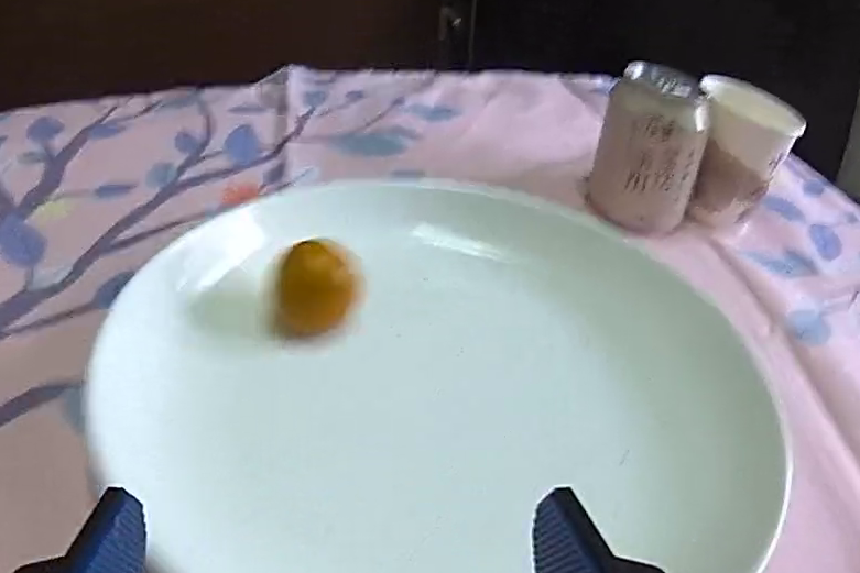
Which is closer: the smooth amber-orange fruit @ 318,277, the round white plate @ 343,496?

the round white plate

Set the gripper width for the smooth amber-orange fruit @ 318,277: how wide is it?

3cm

